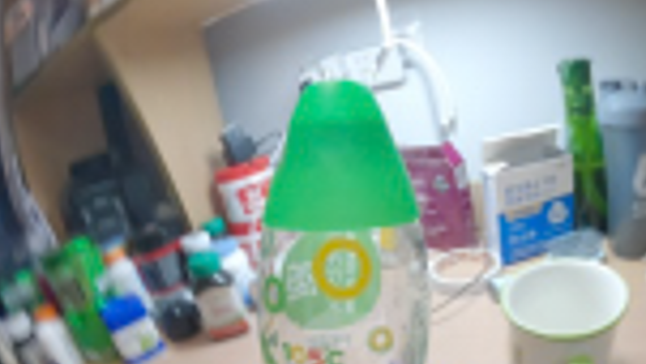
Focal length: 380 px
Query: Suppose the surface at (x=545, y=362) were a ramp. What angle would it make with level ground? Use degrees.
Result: 87
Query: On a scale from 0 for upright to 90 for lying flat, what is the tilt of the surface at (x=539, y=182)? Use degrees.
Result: 3
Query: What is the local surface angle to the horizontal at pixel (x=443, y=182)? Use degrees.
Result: 84
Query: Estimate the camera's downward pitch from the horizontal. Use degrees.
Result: 11
